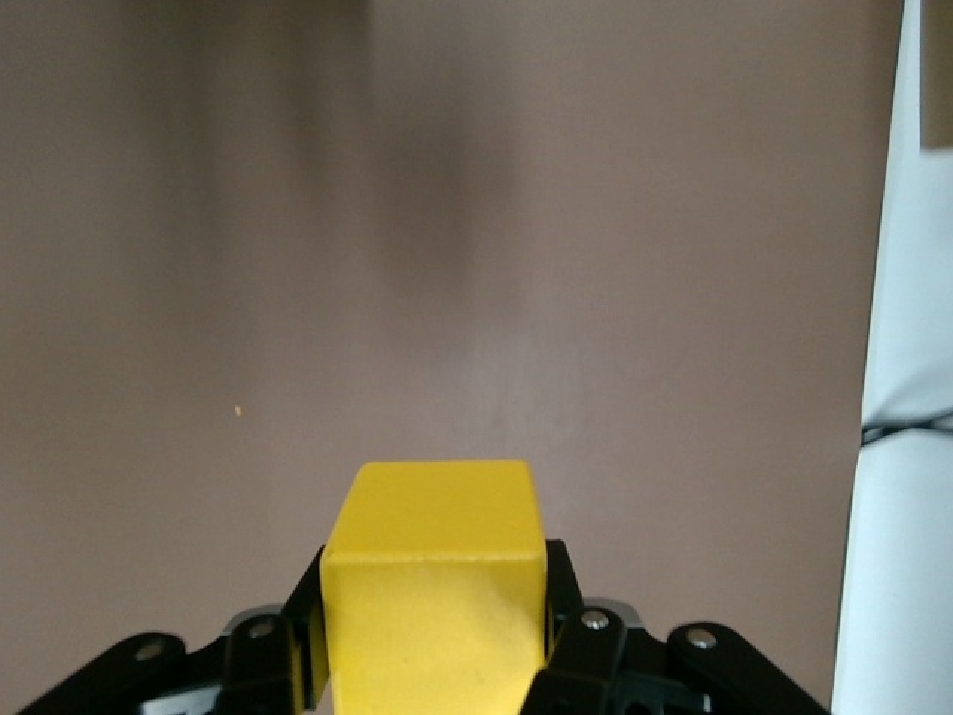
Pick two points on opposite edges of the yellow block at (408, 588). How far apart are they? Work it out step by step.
Actual span ≈ 4.9 cm
Endpoints: (322, 588), (544, 588)
Apparent span = 544 - 322 = 222 px
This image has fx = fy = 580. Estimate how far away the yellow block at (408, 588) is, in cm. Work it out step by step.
Distance from the camera = focal length × actual span / apparent span = 580 × 4.9 / 222 = 12.8 cm
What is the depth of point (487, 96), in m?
0.399
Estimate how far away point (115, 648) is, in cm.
10.8
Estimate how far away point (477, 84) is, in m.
0.398
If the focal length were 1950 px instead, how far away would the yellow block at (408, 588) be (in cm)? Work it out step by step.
Distance from the camera = focal length × actual span / apparent span = 1950 × 4.9 / 222 = 43.0 cm
